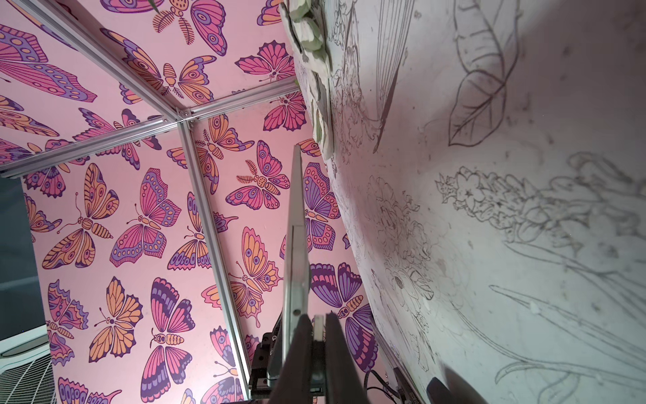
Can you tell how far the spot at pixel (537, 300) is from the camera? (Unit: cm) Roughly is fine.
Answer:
10
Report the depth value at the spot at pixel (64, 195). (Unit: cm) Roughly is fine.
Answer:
72
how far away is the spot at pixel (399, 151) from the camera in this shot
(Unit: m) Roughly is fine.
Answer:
0.18
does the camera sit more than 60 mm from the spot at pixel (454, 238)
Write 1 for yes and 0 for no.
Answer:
1
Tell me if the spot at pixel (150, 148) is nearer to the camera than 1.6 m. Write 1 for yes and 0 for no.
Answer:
1
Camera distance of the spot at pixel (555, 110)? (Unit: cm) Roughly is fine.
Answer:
7
